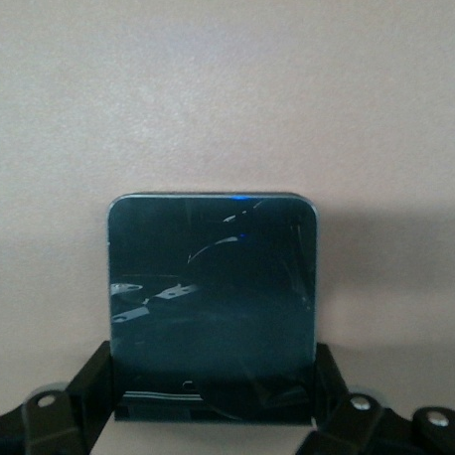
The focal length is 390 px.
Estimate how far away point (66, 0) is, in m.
0.143
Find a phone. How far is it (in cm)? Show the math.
Position in the image: (214, 270)
Endpoints: (212, 194), (212, 420)
Size in the image = 420 − 194 = 226 px
True size ≈ 8.0 cm
Distance = focal length × true size ÷ size in the image = 390 × 8.0 ÷ 226 = 13.8 cm
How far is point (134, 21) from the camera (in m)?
0.143
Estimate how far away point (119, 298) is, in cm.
13.4
